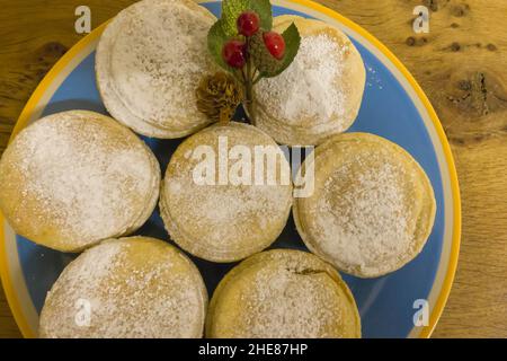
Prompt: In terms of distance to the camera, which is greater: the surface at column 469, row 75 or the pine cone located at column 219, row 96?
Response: the surface at column 469, row 75

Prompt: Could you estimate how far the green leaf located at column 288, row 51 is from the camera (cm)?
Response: 31.6 centimeters

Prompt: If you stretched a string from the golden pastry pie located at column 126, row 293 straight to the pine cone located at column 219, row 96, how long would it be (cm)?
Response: 9.4 centimeters

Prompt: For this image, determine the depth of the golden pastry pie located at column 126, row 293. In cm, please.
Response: 31.1 centimeters

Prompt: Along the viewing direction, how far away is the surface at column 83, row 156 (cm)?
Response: 32.1 centimeters

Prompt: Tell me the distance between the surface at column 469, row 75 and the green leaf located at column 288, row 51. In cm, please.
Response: 11.5 centimeters

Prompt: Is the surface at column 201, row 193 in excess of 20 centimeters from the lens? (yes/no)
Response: yes

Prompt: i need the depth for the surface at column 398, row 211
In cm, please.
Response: 32.4 centimeters

